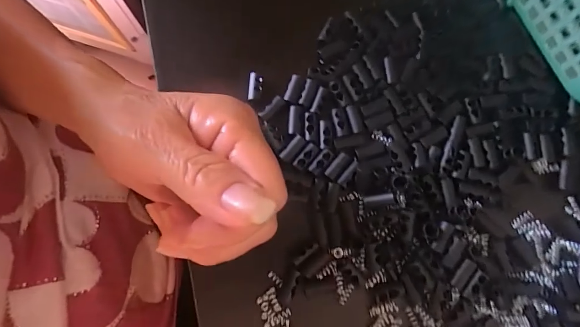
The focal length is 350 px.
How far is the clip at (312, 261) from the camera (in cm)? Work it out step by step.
Edge pixels: (300, 275), (328, 251)
True size: about 2.1 cm
Apparent size = sqrt((328 - 300)^2 + (275 - 251)^2) = 37 px
Depth = focal length * true size / apparent size = 350 * 2.1 / 37 = 19.9 cm
